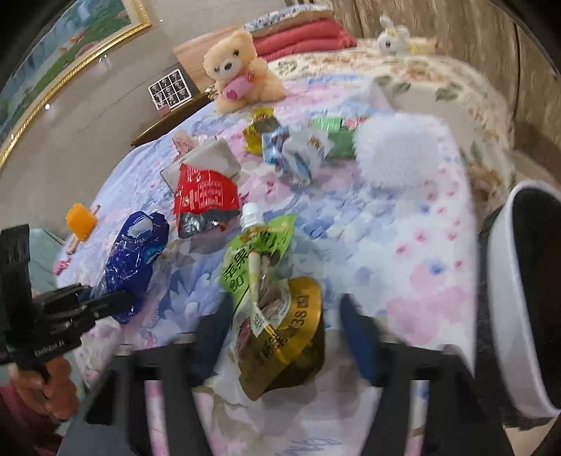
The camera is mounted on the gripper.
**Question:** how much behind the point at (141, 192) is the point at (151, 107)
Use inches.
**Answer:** 28.6in.

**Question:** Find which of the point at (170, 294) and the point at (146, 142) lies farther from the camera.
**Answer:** The point at (146, 142).

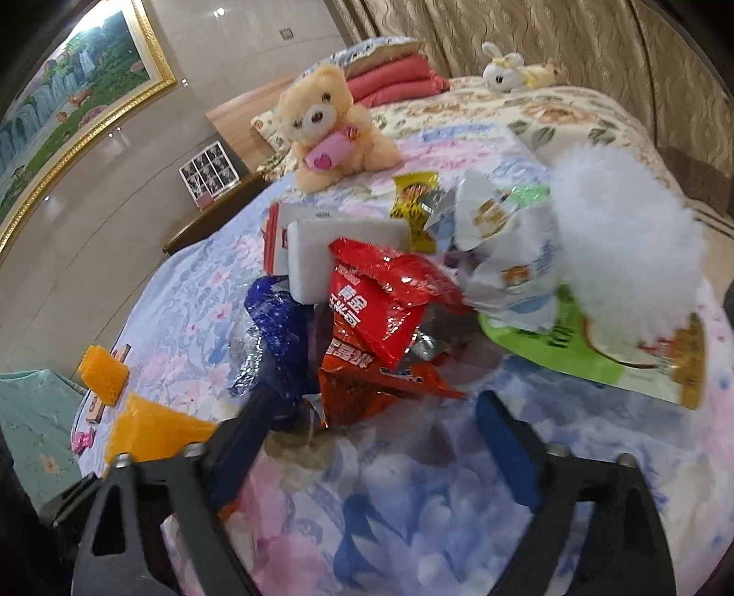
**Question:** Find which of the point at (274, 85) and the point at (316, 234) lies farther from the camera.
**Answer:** The point at (274, 85).

